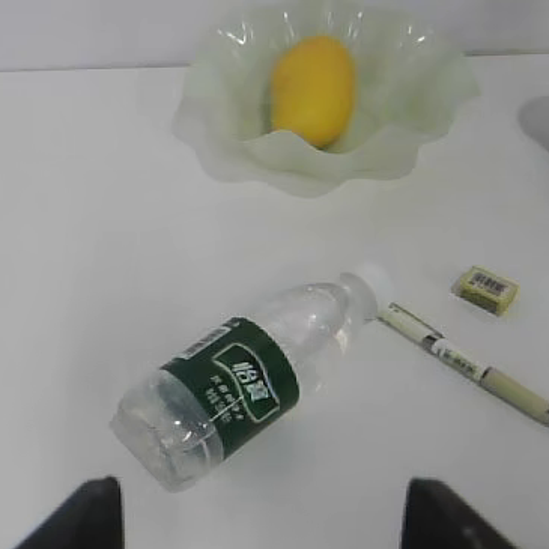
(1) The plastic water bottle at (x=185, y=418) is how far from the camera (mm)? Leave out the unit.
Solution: 359
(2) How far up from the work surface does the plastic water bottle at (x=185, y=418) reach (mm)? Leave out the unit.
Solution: 58
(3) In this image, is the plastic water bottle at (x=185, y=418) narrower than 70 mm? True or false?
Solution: true
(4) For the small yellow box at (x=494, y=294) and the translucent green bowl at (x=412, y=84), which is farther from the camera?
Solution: translucent green bowl
